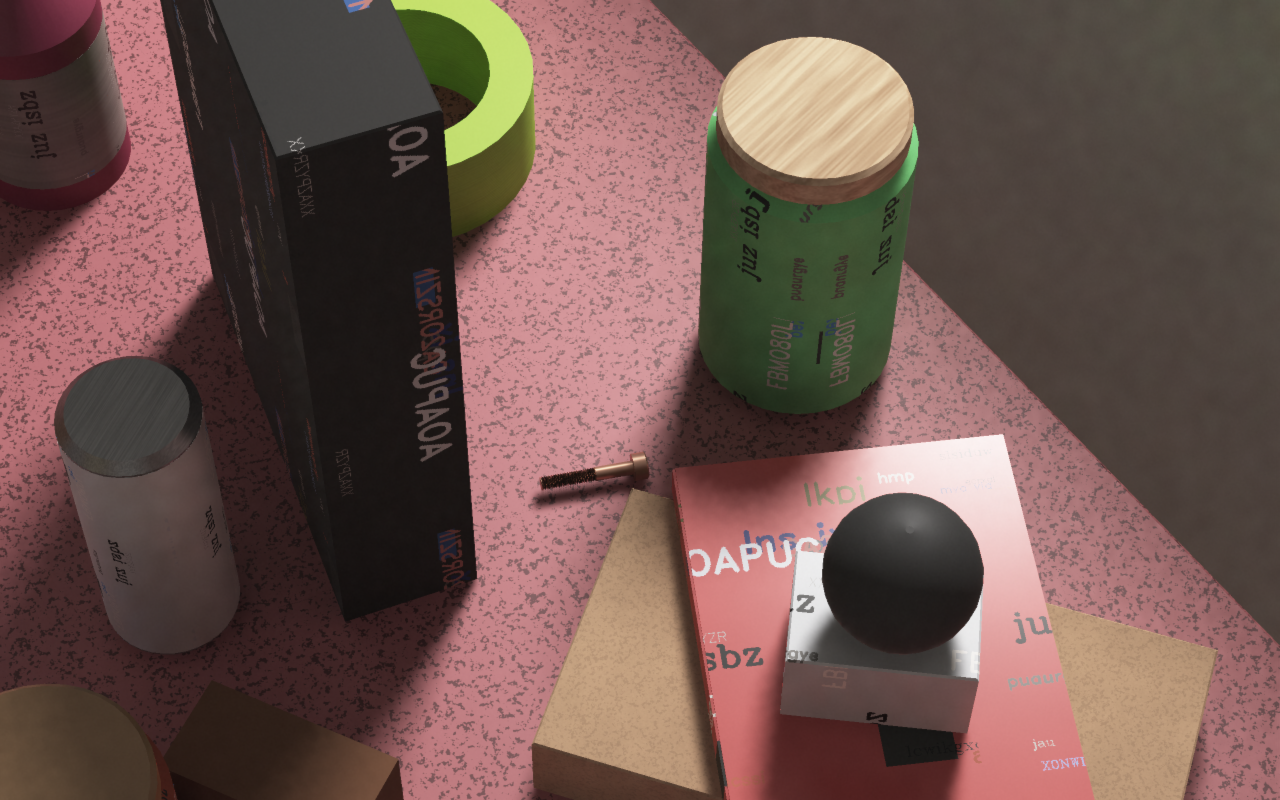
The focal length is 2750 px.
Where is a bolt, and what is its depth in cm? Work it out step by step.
Location: (600, 473)
Opposite edges: (540, 482), (647, 464)
Apparent span = sqrt((647 - 540)^2 + (482 - 464)^2) = 109 px
Real span ≈ 4.4 cm
Depth = focal length * real span / apparent span = 2750 * 4.4 / 109 = 111.0 cm
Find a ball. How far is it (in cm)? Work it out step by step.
Location: (902, 573)
Opposite edges: (845, 516), (959, 630)
Apparent span = sqrt((959 - 845)^2 + (630 - 516)^2) = 161 px
Real span ≈ 5.5 cm
Depth = focal length * real span / apparent span = 2750 * 5.5 / 161 = 93.9 cm
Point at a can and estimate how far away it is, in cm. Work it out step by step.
Location: (149, 502)
Opposite edges: (80, 520), (219, 490)
Apparent span = sqrt((219 - 80)^2 + (520 - 490)^2) = 142 px
Real span ≈ 5.2 cm
Depth = focal length * real span / apparent span = 2750 * 5.2 / 142 = 100.7 cm
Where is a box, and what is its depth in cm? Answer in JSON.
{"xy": [337, 274], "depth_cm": 91.7}
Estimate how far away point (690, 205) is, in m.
1.22
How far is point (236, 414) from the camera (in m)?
1.15
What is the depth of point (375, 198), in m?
0.89
